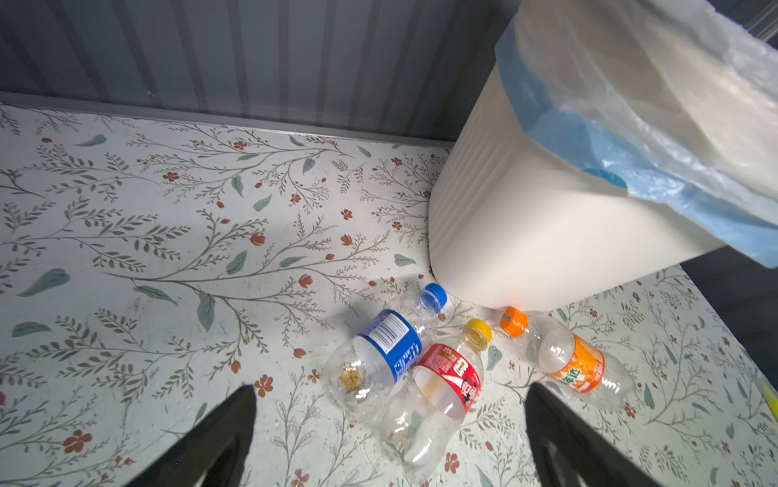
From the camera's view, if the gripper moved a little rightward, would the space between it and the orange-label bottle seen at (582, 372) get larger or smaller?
smaller

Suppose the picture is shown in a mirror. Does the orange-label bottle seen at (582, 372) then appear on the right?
no

